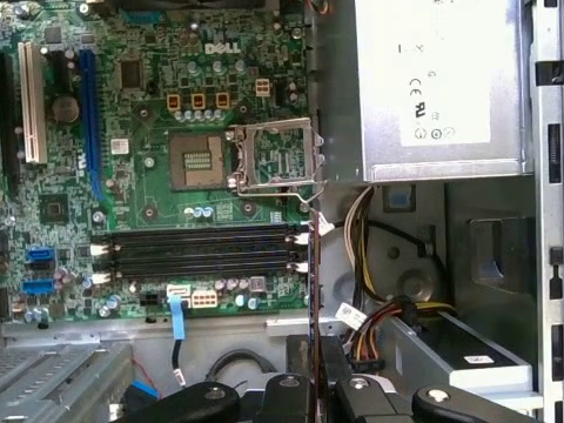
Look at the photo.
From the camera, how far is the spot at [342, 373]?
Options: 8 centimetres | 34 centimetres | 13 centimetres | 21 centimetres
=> 13 centimetres
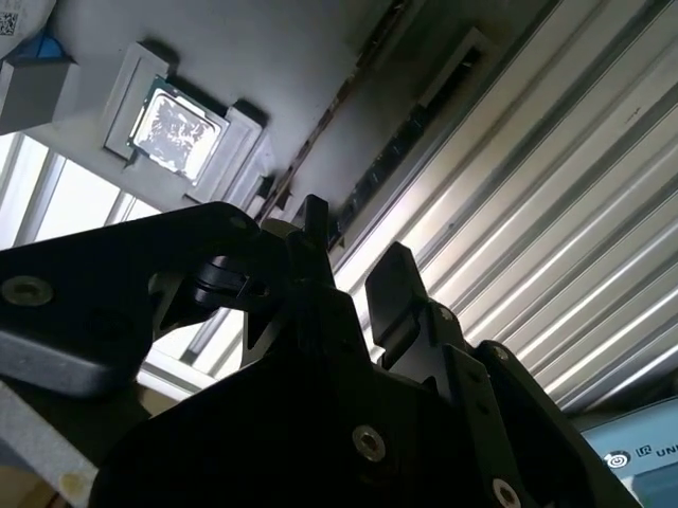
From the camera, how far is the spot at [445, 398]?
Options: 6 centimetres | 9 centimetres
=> 9 centimetres
